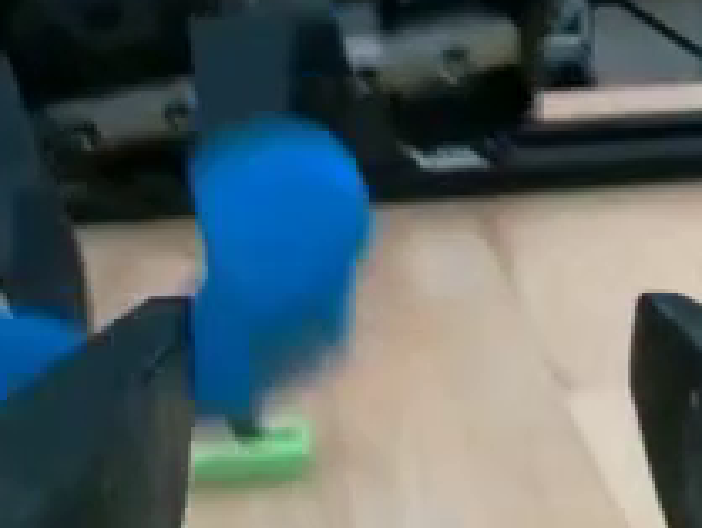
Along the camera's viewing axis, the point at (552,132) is 67.6 cm out.
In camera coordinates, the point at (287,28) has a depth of 19.9 cm.
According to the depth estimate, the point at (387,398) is 45.6 cm from the camera.
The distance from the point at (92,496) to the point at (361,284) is 47.1 cm.
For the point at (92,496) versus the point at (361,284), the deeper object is the point at (361,284).
